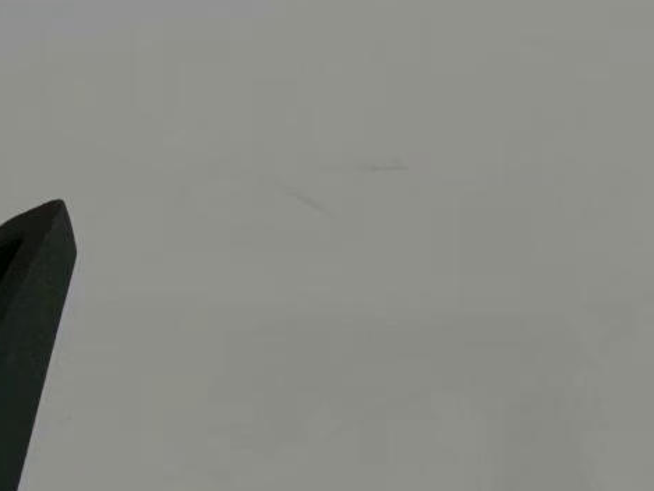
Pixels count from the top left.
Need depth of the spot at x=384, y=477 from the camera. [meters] Roughly 0.230 m.
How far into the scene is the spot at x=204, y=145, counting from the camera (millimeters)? The camera is 341 mm from the spot at x=204, y=145.
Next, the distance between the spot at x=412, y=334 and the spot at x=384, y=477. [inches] My estimate is 2.0 in.
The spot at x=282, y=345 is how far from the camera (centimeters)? It's roughly 26.5 cm from the lens.
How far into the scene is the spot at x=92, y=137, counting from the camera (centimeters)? That's 34.5 cm.
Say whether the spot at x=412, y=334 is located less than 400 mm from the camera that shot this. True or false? True.
